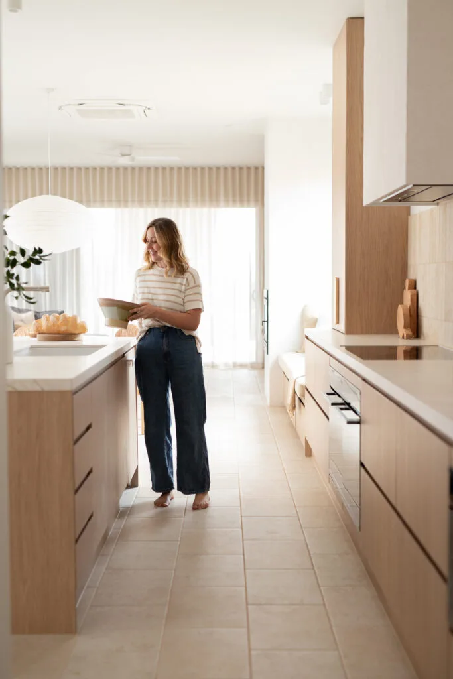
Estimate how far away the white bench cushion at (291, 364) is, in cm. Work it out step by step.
Endpoints: (290, 352), (290, 379)
Actual span ≈ 21.9 cm
Span in the image = 379 − 352 = 27 px
Focal length ≈ 680 px
Distance = focal length × actual span ÷ span in the image = 680 × 21.9 ÷ 27 = 551.6 cm
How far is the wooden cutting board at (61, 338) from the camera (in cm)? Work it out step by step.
Endpoints: (36, 337), (80, 337)
Actual span ≈ 22.2 cm
Span in the image = 80 − 36 = 44 px
Distance = focal length × actual span ÷ span in the image = 680 × 22.2 ÷ 44 = 343.1 cm
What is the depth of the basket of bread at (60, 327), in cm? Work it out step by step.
Endpoints: (33, 327), (87, 327)
Actual span ≈ 27.4 cm
Span in the image = 87 − 33 = 54 px
Distance = focal length × actual span ÷ span in the image = 680 × 27.4 ÷ 54 = 345.0 cm
